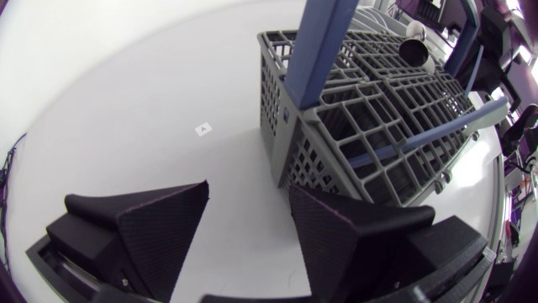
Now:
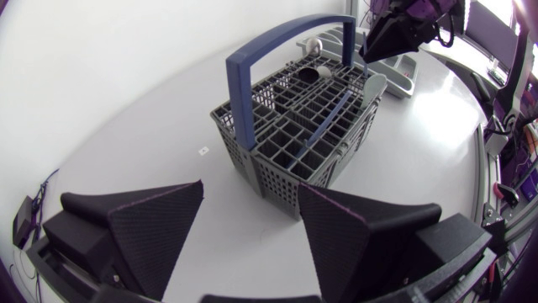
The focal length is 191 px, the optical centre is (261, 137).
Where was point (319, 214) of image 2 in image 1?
on the gripper
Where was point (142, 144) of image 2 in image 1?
[116, 108]
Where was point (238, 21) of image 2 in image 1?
out of view
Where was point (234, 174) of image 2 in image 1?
[252, 176]
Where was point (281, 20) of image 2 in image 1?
out of view
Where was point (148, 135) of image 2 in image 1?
[126, 96]
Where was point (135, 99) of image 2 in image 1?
[121, 49]
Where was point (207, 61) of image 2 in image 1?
[217, 12]
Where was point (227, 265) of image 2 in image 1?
out of view
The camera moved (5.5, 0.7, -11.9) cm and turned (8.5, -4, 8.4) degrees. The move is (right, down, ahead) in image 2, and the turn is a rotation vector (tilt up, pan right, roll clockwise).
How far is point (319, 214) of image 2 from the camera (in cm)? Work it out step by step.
Same point in image 1: it moves with the camera, so can't triangulate
Depth by eye ≈ 7.4 cm
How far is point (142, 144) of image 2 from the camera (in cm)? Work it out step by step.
Same point in image 1: (116, 108)
Lens distortion: too large to triangulate
Depth by eye ≈ 38.2 cm
